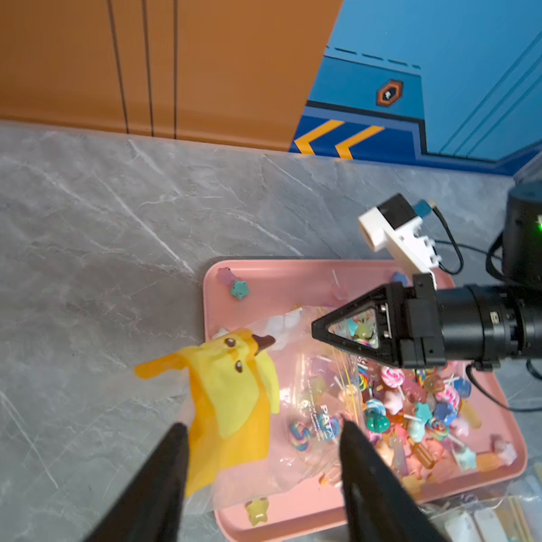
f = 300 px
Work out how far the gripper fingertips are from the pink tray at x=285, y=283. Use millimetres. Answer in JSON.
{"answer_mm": 309}
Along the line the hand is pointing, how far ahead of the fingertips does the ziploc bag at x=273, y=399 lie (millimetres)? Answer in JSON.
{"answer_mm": 82}
